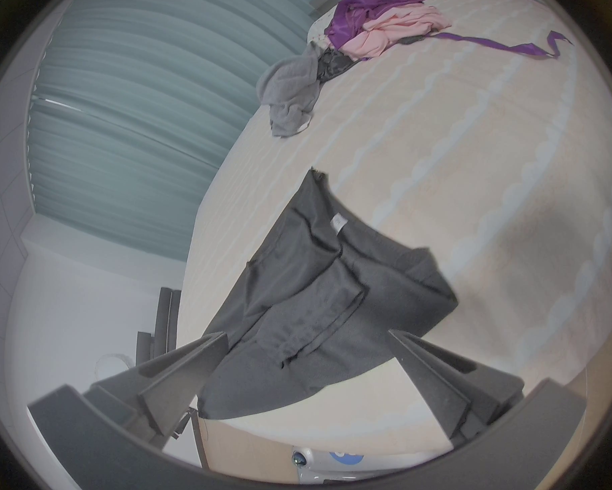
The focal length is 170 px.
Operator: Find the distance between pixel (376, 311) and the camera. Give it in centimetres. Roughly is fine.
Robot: 12 centimetres
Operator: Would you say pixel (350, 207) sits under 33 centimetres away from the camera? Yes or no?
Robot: yes
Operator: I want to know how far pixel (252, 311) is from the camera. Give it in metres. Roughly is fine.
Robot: 0.23 metres
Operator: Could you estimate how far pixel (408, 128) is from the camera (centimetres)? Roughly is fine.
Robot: 15 centimetres
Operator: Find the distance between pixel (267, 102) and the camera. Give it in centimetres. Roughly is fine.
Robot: 32 centimetres
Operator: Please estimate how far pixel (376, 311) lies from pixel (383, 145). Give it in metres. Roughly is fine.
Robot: 0.17 metres
